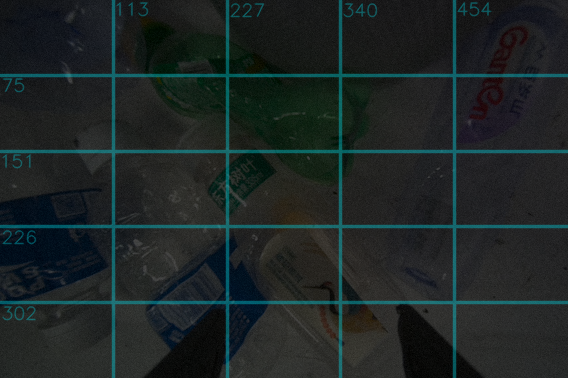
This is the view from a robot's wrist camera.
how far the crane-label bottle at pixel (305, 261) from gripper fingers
25 millimeters
